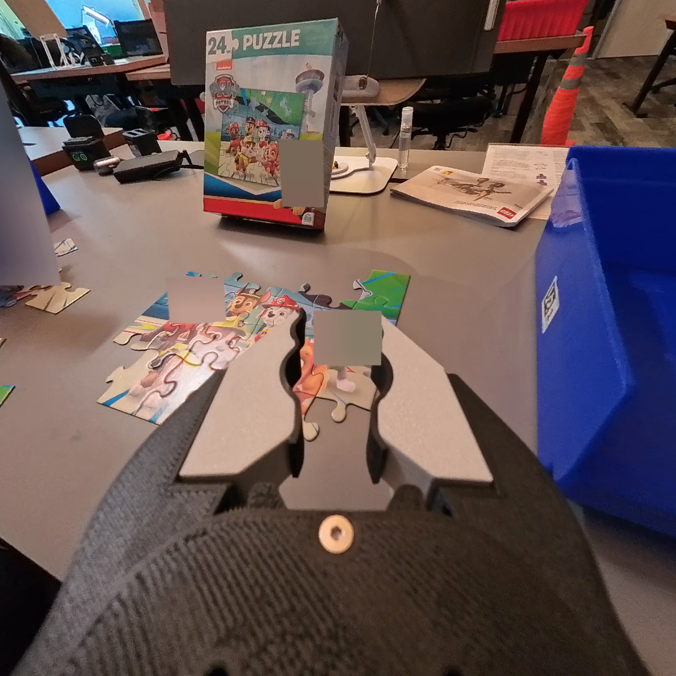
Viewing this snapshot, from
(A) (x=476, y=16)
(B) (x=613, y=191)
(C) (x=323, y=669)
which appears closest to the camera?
(C) (x=323, y=669)

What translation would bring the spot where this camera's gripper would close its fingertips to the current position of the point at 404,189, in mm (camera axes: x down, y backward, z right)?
(-220, -296, 106)

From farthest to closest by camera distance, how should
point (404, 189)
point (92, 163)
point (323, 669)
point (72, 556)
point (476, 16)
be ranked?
1. point (92, 163)
2. point (404, 189)
3. point (476, 16)
4. point (72, 556)
5. point (323, 669)

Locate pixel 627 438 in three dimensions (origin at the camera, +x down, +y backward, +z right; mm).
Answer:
(66, -187, 191)

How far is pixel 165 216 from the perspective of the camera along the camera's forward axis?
0.470 meters

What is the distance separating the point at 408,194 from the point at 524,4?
54.86 inches

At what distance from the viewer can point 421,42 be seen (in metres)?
0.323

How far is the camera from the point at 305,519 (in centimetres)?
5.2

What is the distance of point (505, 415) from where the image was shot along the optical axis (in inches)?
8.04

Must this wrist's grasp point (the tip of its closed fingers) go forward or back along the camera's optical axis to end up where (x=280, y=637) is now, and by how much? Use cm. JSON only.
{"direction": "back", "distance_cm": 11.3}

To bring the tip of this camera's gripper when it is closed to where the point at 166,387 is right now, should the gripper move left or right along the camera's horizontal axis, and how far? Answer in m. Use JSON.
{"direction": "left", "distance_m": 0.146}

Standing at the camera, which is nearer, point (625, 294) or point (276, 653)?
point (276, 653)

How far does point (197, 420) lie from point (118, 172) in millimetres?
730

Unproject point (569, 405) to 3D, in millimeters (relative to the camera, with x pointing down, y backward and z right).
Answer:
(36, -149, 122)

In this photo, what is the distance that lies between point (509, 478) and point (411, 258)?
30.8 cm

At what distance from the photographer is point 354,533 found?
1.99 inches

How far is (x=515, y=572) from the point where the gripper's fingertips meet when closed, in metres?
0.122

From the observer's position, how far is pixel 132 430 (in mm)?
218

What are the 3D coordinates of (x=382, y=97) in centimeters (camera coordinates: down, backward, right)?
(-30.7, -36.2, 5.7)

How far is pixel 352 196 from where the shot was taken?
1.536 ft

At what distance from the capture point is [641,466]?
0.175 m

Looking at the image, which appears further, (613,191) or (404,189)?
(404,189)

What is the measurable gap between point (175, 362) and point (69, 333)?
138 millimetres

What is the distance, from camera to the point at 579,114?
303.3cm

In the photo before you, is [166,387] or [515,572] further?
[166,387]

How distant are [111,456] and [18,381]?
0.144m

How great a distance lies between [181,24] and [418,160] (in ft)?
1.383
